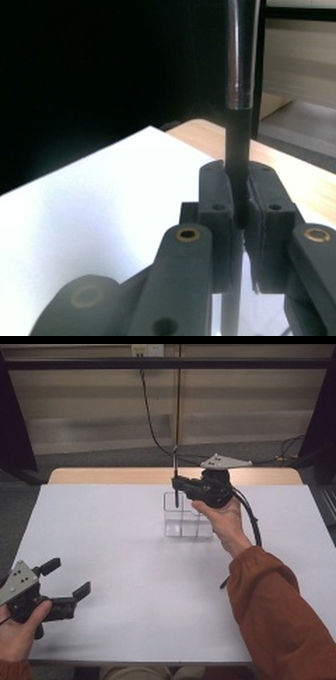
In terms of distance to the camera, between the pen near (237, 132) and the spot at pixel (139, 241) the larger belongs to the spot at pixel (139, 241).
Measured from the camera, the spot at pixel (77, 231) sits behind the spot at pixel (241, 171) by 28 centimeters.
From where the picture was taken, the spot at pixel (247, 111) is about 7 centimeters away.
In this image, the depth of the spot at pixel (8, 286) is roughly 31 centimeters.
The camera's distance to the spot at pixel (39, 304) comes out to 29 centimeters.
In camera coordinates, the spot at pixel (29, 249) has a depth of 35 centimeters.
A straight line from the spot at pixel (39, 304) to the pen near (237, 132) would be 28 centimeters long.
